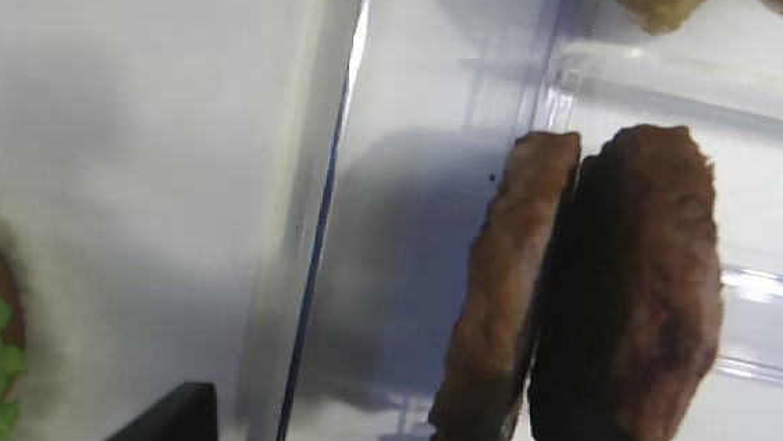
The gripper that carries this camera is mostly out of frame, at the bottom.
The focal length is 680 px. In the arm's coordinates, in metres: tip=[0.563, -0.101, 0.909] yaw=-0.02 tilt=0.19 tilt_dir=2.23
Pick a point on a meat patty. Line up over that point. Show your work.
Meat patty: at (474, 411)
Where the gripper would land: (421, 290)
Gap right in the picture ≈ 0.016 m
Gap up in the picture ≈ -0.003 m
Picture right, in the arm's axes = (cos(yaw), sin(yaw)) = (cos(-0.02), sin(-0.02)) = (1.000, -0.020)
Picture up, in the arm's axes = (-sin(yaw), cos(yaw)) = (0.020, 1.000)
Move = gap right · picture right + gap up · picture up = 0.016 · (1.000, -0.020) + (-0.003) · (0.020, 1.000) = (0.016, -0.003) m
Goal = tip + move = (0.563, -0.101) + (0.016, -0.003) = (0.579, -0.104) m
Length of the move = √(0.016² + (-0.003)²) = 0.016 m
Already lined up (within 0.02 m)? 0.016 < 0.02, so yes
